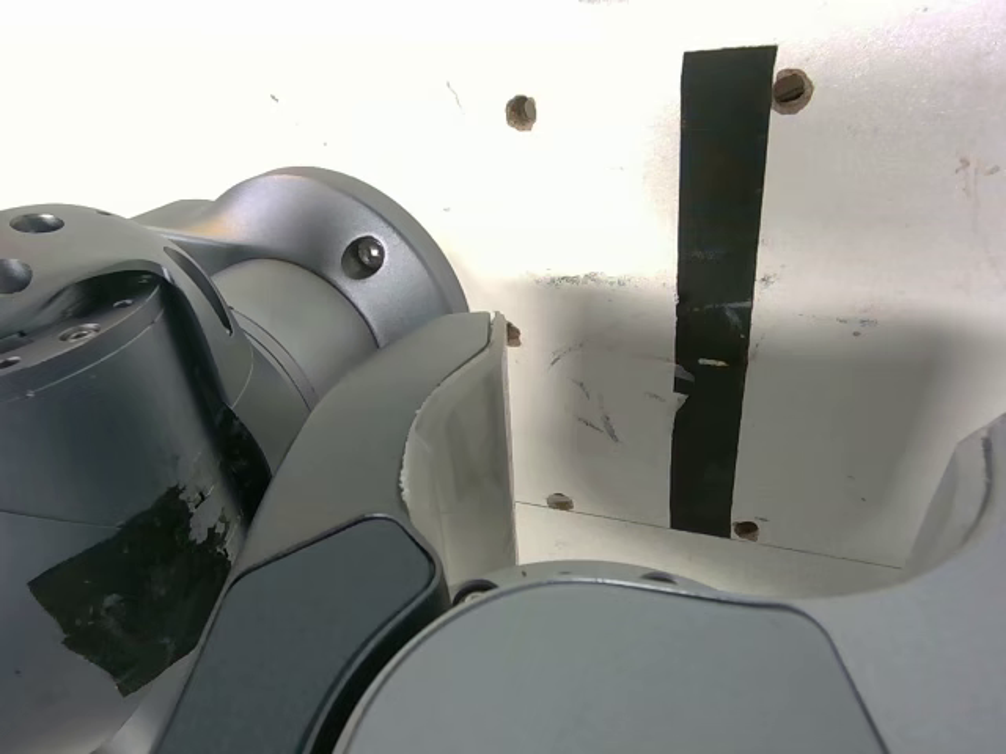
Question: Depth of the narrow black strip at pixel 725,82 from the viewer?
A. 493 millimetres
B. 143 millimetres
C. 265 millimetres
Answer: B

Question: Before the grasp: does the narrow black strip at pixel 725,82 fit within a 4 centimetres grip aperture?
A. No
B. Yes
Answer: B

